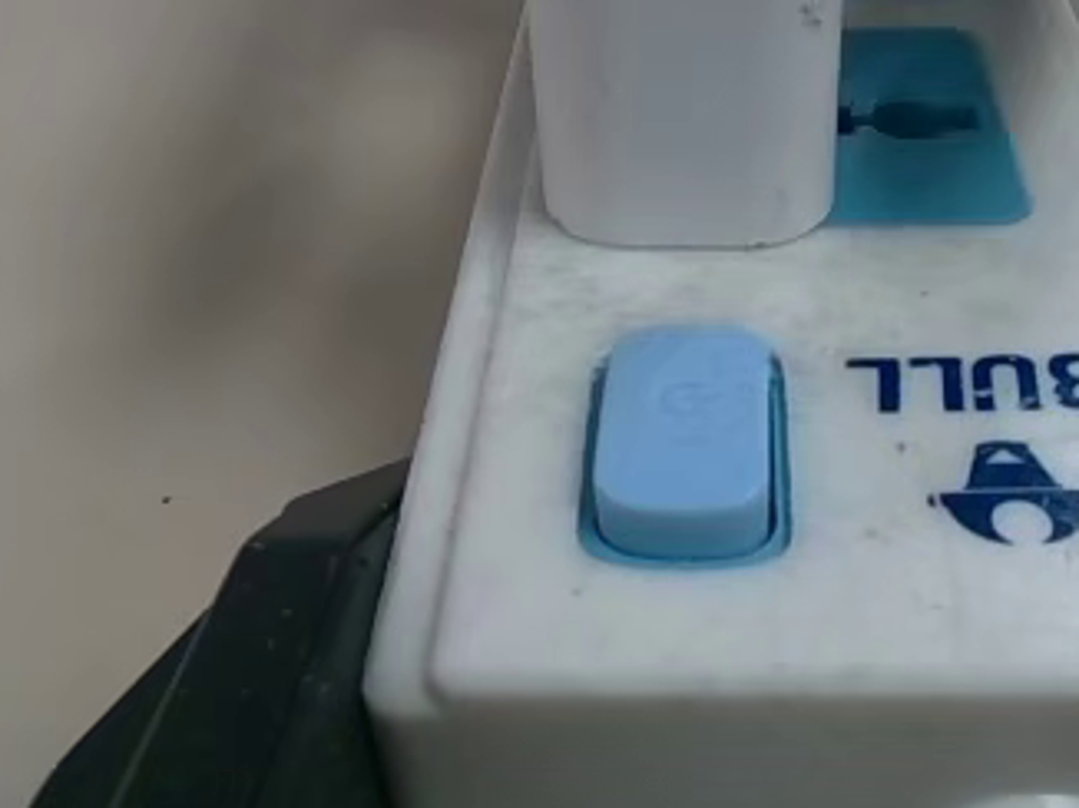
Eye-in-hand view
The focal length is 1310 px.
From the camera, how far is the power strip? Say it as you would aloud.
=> Eight centimetres.
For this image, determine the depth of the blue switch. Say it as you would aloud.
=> Eight centimetres.
